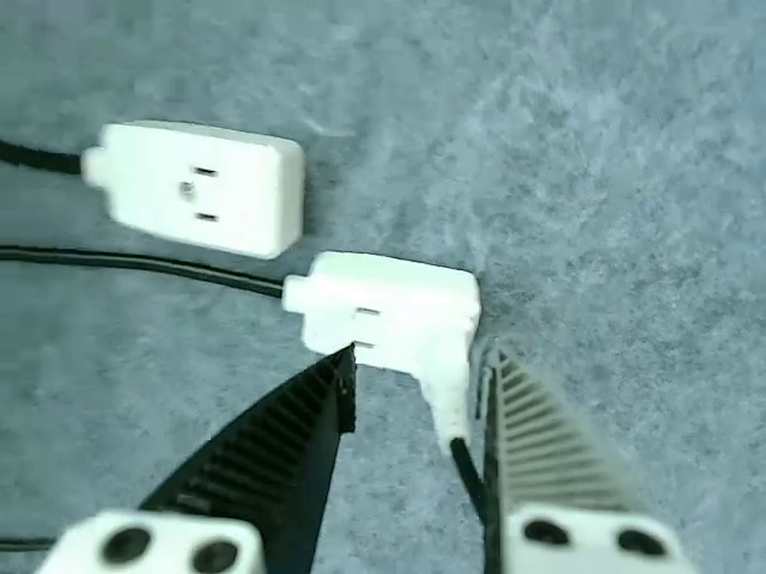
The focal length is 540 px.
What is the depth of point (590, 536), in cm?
7.5
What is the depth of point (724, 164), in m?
0.148
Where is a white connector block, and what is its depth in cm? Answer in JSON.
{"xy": [383, 309], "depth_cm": 15.0}
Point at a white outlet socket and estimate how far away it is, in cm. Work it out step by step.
Pixel: (198, 190)
Edges: (83, 168), (302, 202)
Span in the image = sqrt((302 - 83)^2 + (202 - 168)^2) = 222 px
Real span ≈ 5.6 cm
Distance from the camera = focal length * real span / span in the image = 540 * 5.6 / 222 = 13.6 cm
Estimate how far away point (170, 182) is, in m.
0.135
